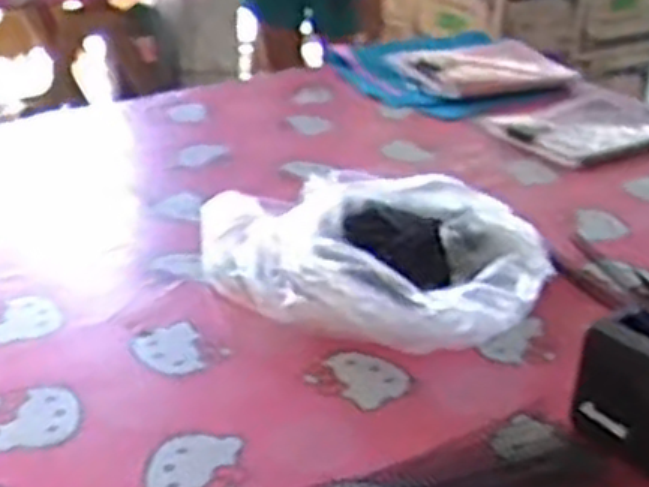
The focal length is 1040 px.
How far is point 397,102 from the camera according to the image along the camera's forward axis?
60.56 inches

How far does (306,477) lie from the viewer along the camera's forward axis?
73.4cm

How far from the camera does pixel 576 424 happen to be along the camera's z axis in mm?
775

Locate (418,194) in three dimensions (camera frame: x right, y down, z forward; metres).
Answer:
(0.093, -0.049, 1.046)

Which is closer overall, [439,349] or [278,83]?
[439,349]

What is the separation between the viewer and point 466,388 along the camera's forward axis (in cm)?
83.8

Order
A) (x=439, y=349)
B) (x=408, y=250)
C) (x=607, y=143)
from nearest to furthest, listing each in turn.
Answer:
(x=439, y=349)
(x=408, y=250)
(x=607, y=143)

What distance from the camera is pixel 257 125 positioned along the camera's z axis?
4.563 ft

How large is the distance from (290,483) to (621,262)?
0.453 meters

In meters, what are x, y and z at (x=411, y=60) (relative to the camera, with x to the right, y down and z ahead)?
(0.126, -0.267, 1.549)

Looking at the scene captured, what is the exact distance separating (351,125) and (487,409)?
65.1 centimetres

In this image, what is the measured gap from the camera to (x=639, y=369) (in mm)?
716

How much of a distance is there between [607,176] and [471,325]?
47.5 centimetres

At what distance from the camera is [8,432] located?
75.0 centimetres

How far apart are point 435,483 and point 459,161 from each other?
0.671 m

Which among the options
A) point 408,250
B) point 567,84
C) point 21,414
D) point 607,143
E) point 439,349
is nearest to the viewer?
point 21,414

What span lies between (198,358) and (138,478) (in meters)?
0.153

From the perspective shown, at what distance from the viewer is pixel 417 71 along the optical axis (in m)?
1.537

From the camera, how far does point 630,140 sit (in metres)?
1.305

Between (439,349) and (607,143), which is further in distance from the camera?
(607,143)

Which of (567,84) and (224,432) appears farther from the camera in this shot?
(567,84)

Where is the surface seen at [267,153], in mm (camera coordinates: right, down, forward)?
(-71, -112, 1303)

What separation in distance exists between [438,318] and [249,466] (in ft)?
0.684
